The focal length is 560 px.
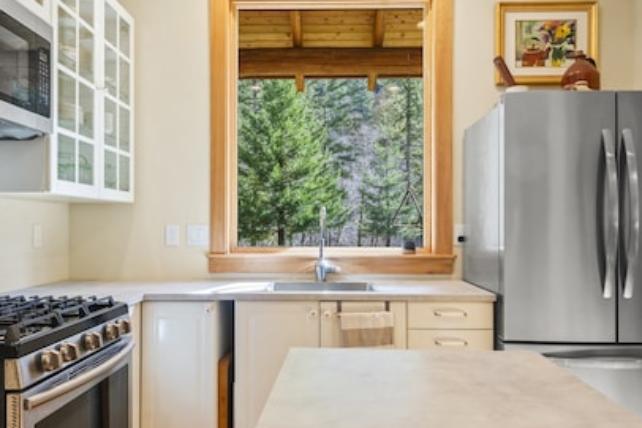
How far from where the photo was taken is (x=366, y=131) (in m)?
3.38

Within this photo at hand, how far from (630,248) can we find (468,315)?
2.38ft

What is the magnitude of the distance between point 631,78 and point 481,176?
117 centimetres

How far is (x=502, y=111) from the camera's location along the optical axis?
248cm

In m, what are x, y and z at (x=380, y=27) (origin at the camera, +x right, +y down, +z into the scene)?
(0.35, -1.11, 3.37)

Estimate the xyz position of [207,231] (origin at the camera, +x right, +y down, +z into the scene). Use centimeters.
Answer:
(-64, 10, 318)

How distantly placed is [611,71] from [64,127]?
2.87 m

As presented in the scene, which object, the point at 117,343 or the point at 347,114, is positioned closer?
the point at 117,343

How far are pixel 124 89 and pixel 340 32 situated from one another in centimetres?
131

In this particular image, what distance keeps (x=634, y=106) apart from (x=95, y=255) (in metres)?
2.82

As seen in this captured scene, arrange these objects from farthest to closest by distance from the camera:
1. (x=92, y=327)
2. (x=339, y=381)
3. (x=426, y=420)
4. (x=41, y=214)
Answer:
(x=41, y=214), (x=92, y=327), (x=339, y=381), (x=426, y=420)

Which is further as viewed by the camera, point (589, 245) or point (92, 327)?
point (589, 245)

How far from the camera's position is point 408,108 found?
3372 mm

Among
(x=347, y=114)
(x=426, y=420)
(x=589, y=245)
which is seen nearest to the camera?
(x=426, y=420)

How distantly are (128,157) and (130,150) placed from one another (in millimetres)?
47

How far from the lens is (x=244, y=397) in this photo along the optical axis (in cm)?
257

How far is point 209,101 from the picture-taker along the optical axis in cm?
321

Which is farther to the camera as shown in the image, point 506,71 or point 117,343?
point 506,71

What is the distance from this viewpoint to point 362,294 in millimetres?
2569

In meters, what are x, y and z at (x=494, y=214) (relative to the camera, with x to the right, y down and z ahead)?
(0.80, 0.00, 2.59)

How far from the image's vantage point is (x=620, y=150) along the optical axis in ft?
7.83

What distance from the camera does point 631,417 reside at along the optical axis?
985mm

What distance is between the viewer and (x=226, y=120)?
10.6 ft
